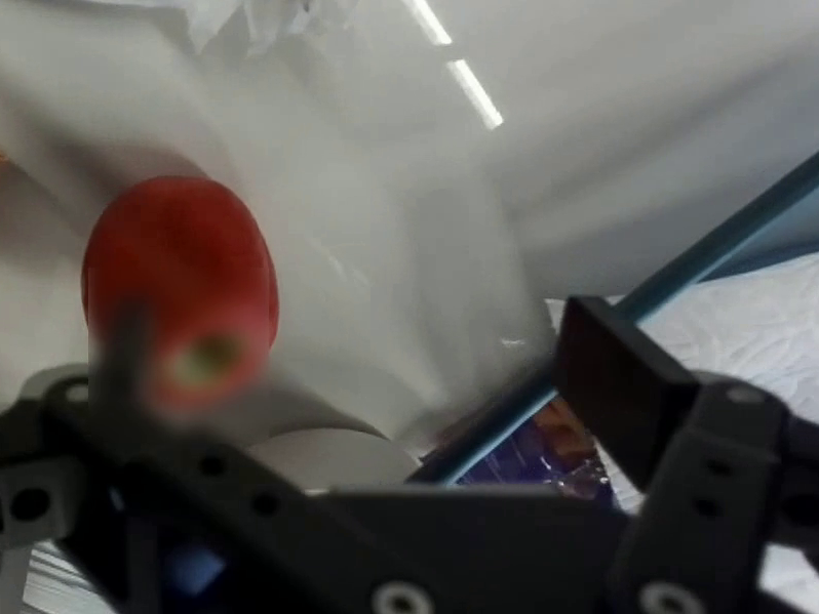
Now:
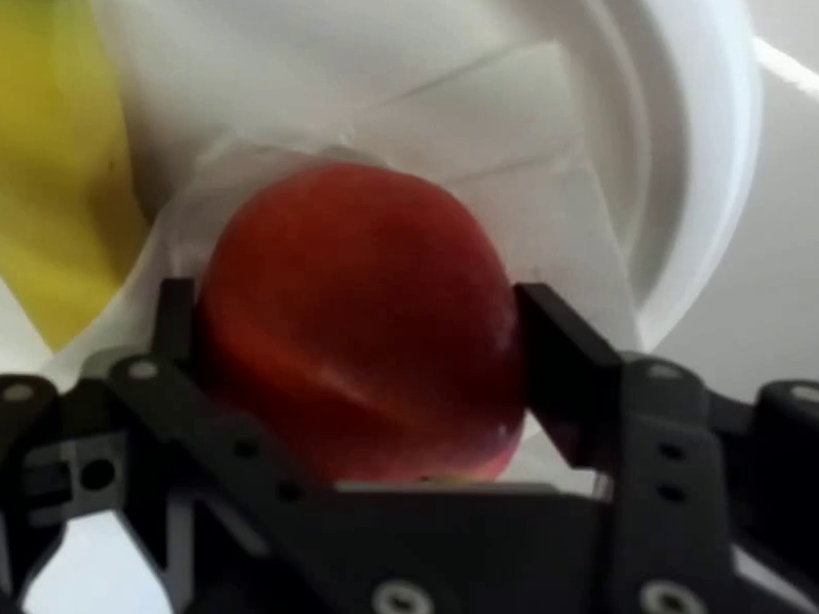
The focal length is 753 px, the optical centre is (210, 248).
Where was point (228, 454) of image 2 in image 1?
on the gripper
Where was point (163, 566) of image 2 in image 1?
on the gripper
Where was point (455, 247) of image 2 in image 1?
moved
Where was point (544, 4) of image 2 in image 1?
out of view
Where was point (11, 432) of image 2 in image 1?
on the gripper
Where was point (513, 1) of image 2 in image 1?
out of view
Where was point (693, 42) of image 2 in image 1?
out of view
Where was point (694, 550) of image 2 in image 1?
on the gripper
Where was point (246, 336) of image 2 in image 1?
moved
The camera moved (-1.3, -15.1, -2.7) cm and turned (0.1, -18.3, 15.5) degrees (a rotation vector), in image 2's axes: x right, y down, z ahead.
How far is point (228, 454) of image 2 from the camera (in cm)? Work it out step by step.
In image 1: it moves with the camera, so can't triangulate
Estimated depth ≈ 9.3 cm
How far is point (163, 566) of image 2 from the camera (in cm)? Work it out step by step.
In image 1: it moves with the camera, so can't triangulate
Estimated depth ≈ 10.8 cm
